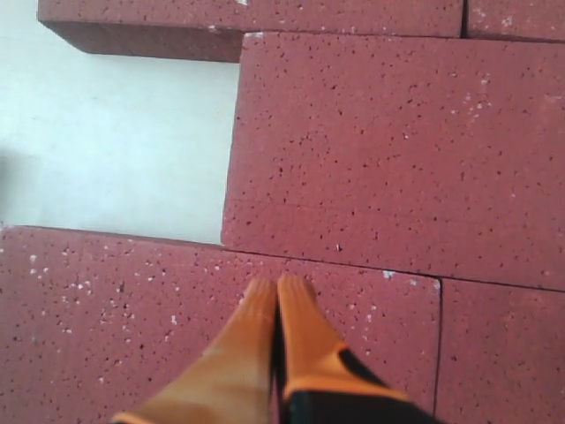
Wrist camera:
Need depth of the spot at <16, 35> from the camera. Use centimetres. 30.6 centimetres
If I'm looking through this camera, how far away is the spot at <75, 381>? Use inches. 9.0 inches
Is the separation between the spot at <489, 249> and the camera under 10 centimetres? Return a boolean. False
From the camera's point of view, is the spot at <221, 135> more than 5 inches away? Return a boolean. True
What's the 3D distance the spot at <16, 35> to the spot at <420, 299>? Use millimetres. 314 millimetres
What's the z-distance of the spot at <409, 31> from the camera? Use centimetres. 22.3 centimetres
